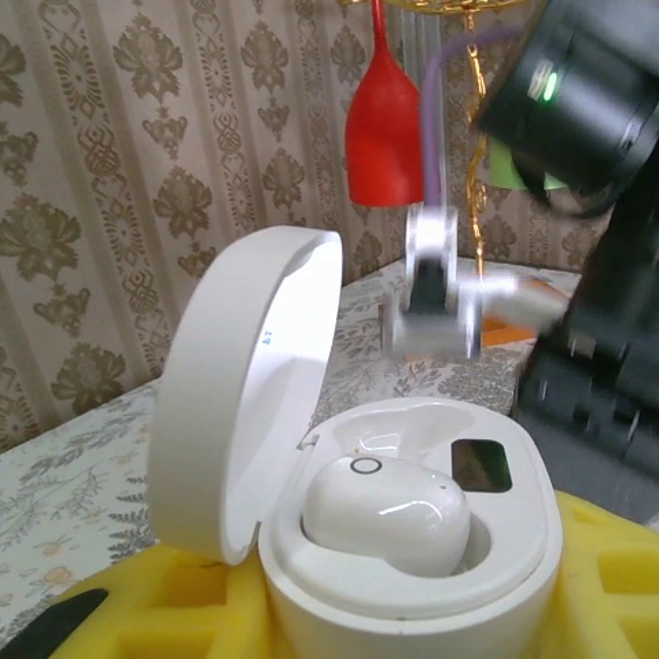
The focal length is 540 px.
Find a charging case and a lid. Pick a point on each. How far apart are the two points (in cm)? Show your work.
Charging case: pixel (245, 315), depth ≈ 5.5 cm
Lid: pixel (242, 380), depth ≈ 5.2 cm
Offset in the image plane ≈ 0.6 cm
Depth offset = 5.5 - 5.2 = 0.3 cm
Total distance = √(offset in the image plane² + depth offset²) = √(0.6² + 0.3²) = 0.7 cm
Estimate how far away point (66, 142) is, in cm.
45.4
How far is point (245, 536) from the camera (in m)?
0.065
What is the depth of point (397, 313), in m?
0.209
